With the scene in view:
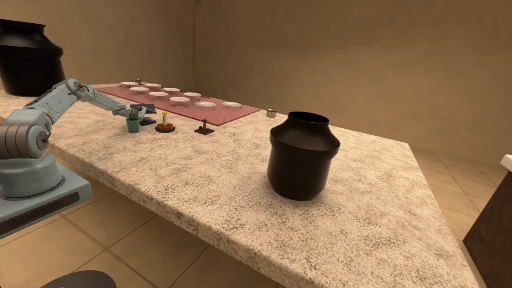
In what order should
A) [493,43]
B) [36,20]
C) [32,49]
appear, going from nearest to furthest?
[32,49], [36,20], [493,43]

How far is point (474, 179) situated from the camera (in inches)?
133.81

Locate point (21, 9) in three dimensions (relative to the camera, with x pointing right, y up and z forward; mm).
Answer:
(-3445, 1976, 3089)

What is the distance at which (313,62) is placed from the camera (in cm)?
488.3

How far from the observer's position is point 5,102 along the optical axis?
1522 mm

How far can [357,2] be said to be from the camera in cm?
418.4

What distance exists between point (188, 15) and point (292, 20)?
9.489 feet

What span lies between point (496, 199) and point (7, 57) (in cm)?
404.4

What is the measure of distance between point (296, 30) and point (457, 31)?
9.555 feet

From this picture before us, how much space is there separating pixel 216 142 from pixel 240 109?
0.845 metres

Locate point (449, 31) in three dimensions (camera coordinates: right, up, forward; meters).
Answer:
(3.418, 1.987, 3.714)

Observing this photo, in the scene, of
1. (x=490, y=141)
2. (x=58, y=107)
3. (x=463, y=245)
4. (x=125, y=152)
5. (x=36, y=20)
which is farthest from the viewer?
(x=490, y=141)

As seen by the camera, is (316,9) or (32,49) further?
(316,9)

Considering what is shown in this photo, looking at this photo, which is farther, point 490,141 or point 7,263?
point 490,141

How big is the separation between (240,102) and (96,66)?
3.343 m

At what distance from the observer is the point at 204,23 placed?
587.3 cm

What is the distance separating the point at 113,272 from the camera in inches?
55.36

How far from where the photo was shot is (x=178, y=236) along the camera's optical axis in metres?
1.731

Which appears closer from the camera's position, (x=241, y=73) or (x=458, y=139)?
(x=458, y=139)

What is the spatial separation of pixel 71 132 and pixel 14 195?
0.617 meters

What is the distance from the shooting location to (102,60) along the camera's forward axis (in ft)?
13.751

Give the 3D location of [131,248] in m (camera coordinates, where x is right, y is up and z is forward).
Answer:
(-0.937, -0.787, 1.583)

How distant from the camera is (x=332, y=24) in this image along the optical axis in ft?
14.724
